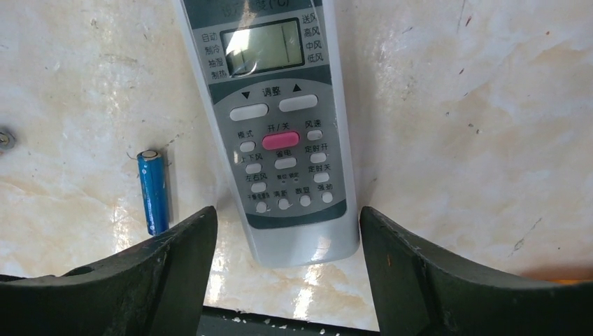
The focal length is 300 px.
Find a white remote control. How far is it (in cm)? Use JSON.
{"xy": [262, 42], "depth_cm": 10.3}
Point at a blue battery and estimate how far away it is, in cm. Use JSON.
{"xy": [151, 162], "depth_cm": 13.3}
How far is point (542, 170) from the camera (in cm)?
14.4
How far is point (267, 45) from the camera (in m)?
0.10
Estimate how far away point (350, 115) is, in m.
0.13
